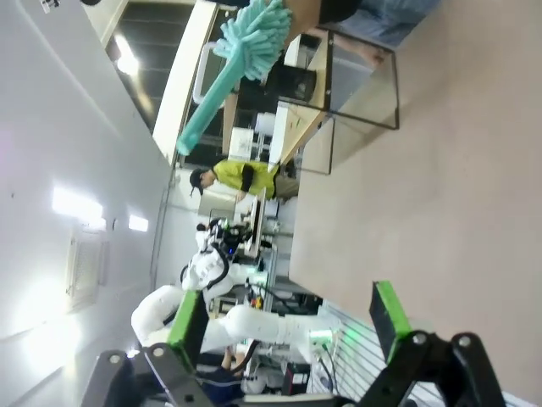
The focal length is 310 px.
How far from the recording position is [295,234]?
1.252m

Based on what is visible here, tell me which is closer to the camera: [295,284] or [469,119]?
[469,119]

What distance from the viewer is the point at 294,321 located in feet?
3.400

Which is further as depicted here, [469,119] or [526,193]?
[469,119]

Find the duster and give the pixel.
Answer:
(246, 51)

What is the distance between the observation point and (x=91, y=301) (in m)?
2.920

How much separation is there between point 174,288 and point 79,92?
217.9 cm

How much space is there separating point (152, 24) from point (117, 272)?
438.4 cm

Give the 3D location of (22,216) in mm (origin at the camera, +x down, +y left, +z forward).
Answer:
(44, 1779, 1669)

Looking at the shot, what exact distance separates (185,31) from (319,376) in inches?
232.11

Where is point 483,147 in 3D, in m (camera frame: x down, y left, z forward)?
(-0.082, -0.274, 0.322)

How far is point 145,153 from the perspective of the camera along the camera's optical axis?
14.695 feet

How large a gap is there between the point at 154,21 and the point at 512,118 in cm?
603.6

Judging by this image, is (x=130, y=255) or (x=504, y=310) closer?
(x=504, y=310)

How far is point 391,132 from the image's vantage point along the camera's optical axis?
578mm

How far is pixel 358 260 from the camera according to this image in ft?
2.152

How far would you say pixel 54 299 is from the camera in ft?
6.995

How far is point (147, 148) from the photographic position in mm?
4616
